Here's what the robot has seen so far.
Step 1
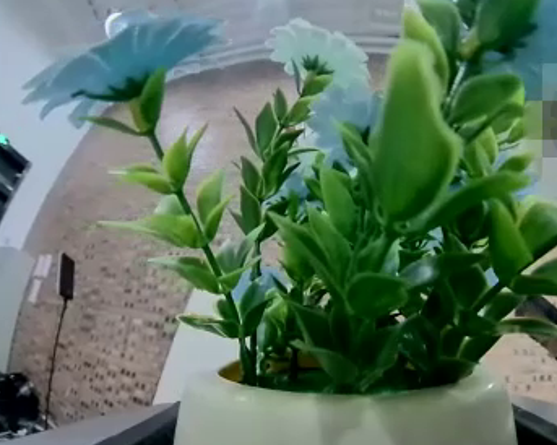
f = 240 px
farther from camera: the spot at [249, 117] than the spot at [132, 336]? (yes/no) yes
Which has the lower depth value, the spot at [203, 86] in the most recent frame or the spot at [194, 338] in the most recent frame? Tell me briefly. The spot at [194, 338] in the most recent frame is closest.
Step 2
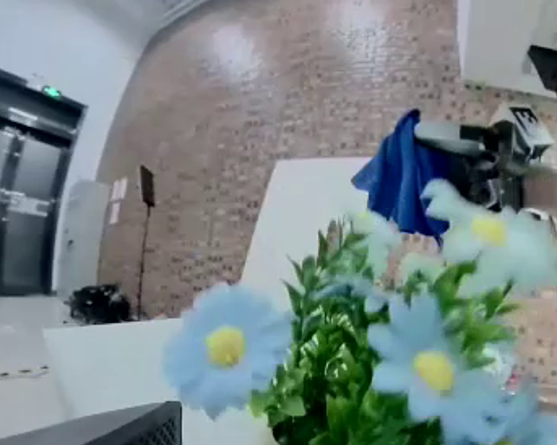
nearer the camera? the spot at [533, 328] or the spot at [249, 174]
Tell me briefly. Going with the spot at [533, 328].
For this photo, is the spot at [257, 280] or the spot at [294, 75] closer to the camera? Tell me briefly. It's the spot at [257, 280].
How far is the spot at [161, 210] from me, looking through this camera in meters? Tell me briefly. Somewhere near 2.83 metres.
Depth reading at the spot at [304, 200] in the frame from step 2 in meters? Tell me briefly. It's 1.79 metres away.
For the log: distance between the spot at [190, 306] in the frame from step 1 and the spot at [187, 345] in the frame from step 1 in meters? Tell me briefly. 0.29 metres
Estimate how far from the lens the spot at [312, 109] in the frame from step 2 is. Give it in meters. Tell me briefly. I'd say 2.09 metres.
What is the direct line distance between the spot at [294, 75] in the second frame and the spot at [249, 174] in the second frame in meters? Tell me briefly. I'd say 1.05 metres.
